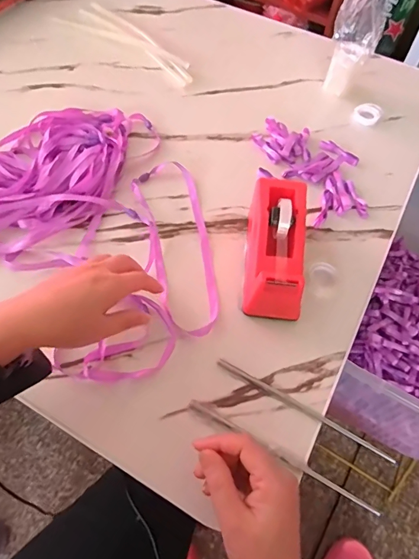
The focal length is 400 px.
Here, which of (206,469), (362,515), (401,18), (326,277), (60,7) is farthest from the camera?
(401,18)

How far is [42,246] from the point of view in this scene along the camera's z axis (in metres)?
0.473

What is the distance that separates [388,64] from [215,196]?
1.547 ft

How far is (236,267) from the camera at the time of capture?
477 millimetres

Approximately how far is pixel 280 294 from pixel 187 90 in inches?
16.99

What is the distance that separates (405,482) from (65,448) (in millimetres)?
864

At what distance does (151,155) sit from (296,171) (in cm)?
20.5

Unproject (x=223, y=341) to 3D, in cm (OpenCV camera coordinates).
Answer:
(1.5, 6.5, 42.7)

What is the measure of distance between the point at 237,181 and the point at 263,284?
0.207 metres

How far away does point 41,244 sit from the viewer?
0.472 m

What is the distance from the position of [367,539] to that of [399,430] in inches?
18.60

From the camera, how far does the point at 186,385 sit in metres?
0.419

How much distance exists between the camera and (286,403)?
0.397 metres

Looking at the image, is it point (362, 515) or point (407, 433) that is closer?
point (407, 433)

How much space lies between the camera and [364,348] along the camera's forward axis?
0.711 m

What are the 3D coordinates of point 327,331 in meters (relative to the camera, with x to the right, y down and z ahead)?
(0.129, 0.057, 0.445)

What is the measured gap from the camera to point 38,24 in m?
0.730

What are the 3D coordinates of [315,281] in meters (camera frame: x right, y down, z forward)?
(0.124, 0.002, 0.476)

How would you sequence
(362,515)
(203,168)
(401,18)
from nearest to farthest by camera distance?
(203,168)
(362,515)
(401,18)

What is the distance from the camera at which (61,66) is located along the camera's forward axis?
66.9cm

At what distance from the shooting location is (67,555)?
473mm

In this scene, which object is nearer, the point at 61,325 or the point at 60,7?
the point at 61,325

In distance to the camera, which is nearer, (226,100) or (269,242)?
(269,242)
